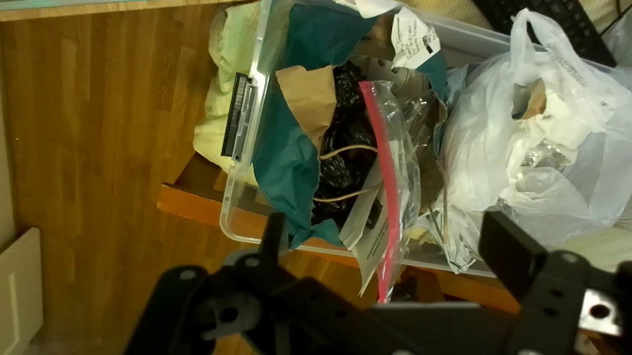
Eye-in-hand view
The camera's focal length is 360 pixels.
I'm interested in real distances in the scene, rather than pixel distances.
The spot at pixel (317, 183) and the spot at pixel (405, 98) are 17.6 cm apart.
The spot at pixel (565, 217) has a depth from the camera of 52.8 cm.
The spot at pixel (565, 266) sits 11.2 cm from the camera.
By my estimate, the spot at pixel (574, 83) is 45.1 cm from the camera.
